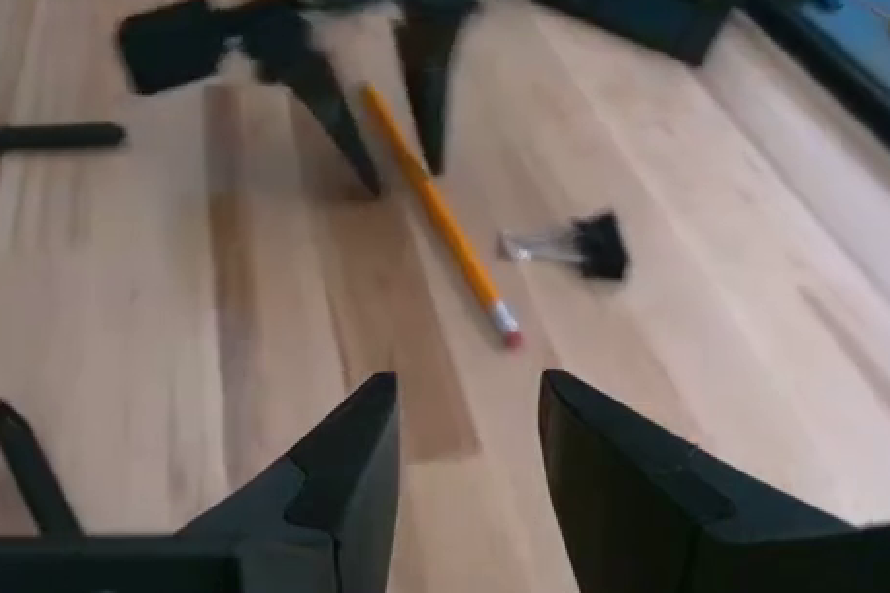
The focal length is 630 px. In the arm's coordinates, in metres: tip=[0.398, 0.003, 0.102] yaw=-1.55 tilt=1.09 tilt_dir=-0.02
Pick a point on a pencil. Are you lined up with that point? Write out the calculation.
Pencil: pixel (494, 306)
Going straight down, the gripper lands at: (418, 587)
Gap right in the image ≈ 0.030 m
Gap up in the image ≈ 0.109 m
Image right, in the arm's axes = (cos(yaw), sin(yaw)) = (cos(-1.55), sin(-1.55)) = (0.021, -1.000)
Image up, in the arm's axes = (-sin(yaw), cos(yaw)) = (1.000, 0.021)
Move = gap right × image right + gap up × image up = 0.030 × (0.021, -1.000) + 0.109 × (1.000, 0.021) = (0.110, -0.028) m
Target = tip + move = (0.398, 0.003) + (0.110, -0.028) = (0.508, -0.025) m
Length of the move = √(0.110² + (-0.028)²) = 0.114 m
Lined up (within 0.02 m)? 0.114 ≥ 0.02, so no
